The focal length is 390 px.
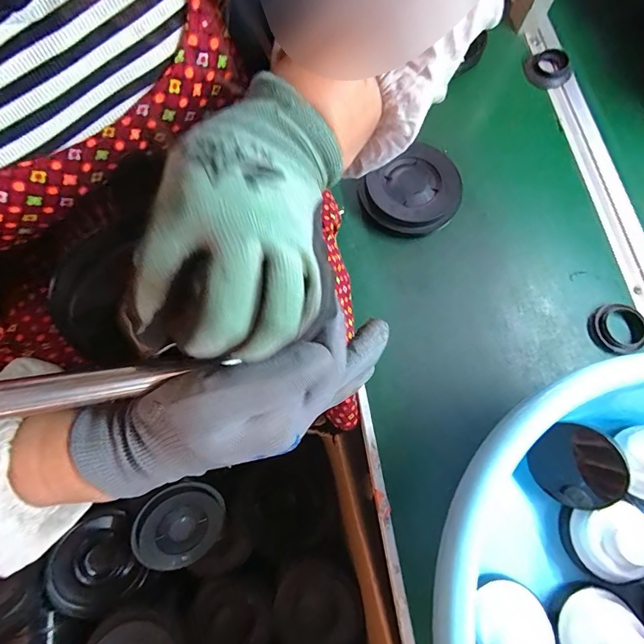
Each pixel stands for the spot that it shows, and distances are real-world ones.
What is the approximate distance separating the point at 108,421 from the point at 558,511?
1.296 ft

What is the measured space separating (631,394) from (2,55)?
1.672ft

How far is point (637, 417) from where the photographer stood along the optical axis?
385 mm

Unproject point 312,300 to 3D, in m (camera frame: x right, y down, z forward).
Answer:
(-0.004, -0.009, 0.172)

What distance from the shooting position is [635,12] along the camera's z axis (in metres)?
0.51

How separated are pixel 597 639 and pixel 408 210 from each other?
42.6cm

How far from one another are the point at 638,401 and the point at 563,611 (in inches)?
7.92

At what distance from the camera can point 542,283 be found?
0.45 m

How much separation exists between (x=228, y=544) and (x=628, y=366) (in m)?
0.53

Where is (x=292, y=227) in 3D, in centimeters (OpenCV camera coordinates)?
(-1.3, -4.3, 17.5)

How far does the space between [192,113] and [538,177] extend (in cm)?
42.5

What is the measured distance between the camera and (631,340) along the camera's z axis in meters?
0.42

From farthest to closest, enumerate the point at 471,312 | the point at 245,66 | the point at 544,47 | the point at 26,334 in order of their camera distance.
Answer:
1. the point at 544,47
2. the point at 471,312
3. the point at 26,334
4. the point at 245,66

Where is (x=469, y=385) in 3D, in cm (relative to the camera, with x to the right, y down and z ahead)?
(16.1, 6.9, 43.1)

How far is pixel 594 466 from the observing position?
16.08 inches

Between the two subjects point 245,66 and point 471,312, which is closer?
point 245,66

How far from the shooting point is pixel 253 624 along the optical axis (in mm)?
515

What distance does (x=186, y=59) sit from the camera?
213mm

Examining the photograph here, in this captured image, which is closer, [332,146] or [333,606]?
[332,146]

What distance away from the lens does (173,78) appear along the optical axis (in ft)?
0.71

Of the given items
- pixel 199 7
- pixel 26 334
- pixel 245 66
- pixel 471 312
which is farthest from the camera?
pixel 471 312

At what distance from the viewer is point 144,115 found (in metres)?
0.22
